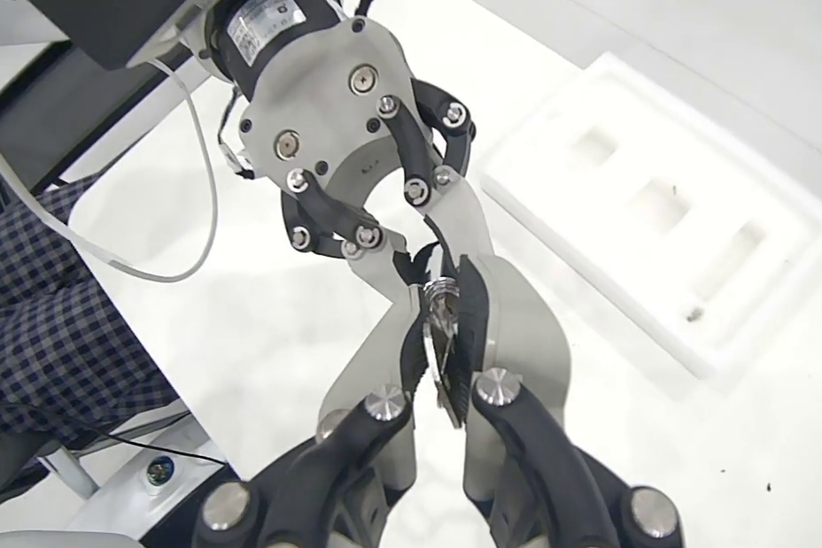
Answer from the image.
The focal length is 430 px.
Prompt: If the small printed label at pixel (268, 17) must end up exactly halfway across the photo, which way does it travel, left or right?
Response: right

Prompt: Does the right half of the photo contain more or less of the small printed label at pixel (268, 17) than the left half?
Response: less

